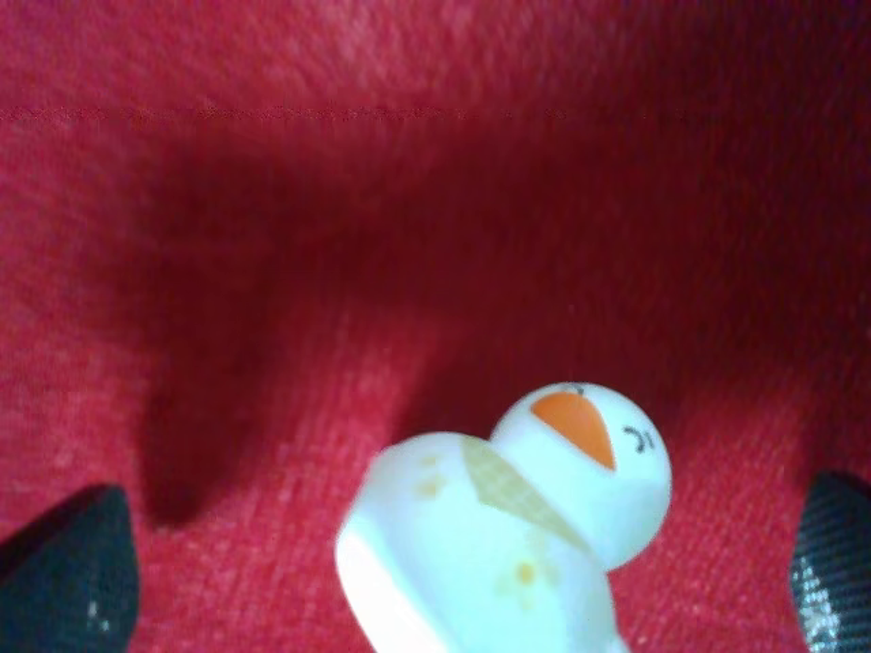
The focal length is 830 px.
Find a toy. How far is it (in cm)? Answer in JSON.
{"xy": [479, 544], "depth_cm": 9.9}
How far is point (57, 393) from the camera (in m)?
0.129
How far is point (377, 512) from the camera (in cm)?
10.5
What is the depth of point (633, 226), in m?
0.122
